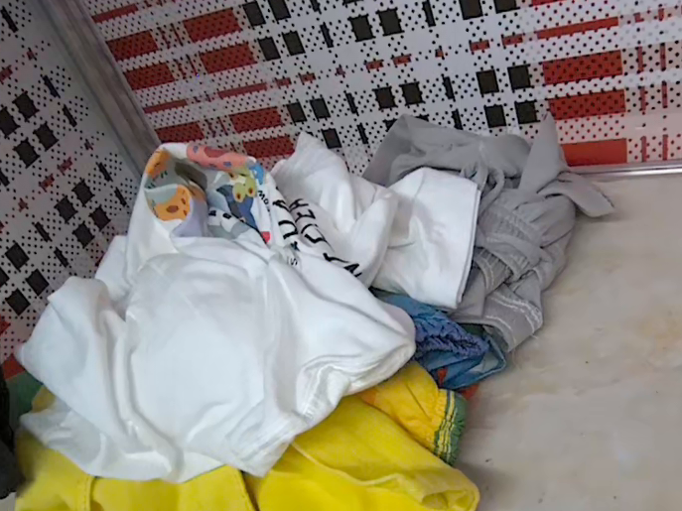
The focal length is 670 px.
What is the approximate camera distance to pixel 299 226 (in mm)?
434

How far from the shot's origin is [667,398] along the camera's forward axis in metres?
0.38

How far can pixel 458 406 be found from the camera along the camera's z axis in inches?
15.32

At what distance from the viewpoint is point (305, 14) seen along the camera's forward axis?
2.247 feet

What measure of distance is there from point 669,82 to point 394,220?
29.7 centimetres

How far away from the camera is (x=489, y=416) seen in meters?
0.42

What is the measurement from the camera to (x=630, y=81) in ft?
1.94

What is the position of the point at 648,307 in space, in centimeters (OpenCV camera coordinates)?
(21.2, 3.5, 44.6)

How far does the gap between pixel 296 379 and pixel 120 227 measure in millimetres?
568

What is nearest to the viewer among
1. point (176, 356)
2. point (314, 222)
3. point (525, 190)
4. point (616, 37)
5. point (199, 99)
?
point (176, 356)

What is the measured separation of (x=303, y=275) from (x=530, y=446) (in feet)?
0.56

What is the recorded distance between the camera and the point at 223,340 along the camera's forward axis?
393 mm

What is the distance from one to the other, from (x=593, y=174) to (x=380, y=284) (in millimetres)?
301

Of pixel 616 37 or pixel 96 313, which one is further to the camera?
pixel 616 37

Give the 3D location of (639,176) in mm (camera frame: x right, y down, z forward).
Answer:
(253, -60, 565)

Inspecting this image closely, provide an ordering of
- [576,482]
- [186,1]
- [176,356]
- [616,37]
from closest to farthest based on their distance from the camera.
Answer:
[576,482] → [176,356] → [616,37] → [186,1]

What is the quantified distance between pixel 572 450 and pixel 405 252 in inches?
6.21

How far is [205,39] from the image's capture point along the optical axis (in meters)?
0.75

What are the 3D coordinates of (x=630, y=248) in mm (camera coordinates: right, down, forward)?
(219, -3, 497)

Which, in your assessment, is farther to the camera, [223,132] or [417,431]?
[223,132]

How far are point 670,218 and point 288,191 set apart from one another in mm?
290

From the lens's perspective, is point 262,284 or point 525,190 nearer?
point 262,284

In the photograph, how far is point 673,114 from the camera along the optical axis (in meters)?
0.59
